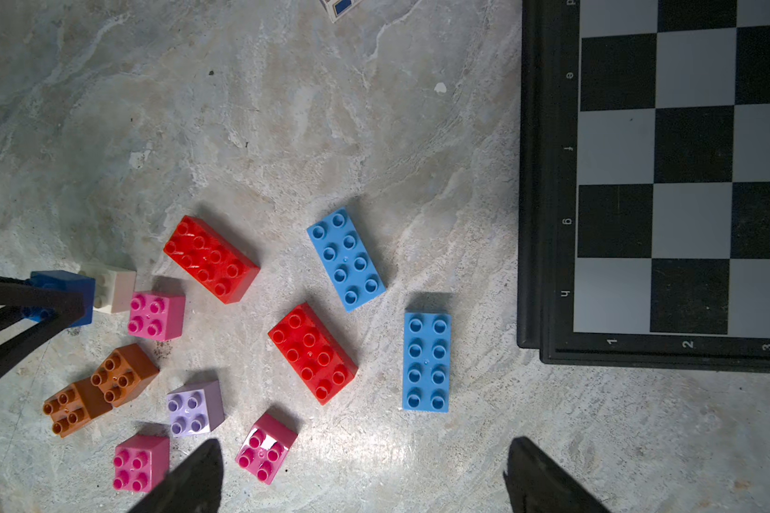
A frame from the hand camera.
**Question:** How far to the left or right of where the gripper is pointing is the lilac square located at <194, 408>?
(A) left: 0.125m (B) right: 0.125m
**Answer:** (A)

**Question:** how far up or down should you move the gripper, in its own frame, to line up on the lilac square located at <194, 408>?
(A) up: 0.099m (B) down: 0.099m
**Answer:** (B)

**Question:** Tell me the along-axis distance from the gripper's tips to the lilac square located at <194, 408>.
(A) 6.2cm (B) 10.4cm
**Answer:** (B)

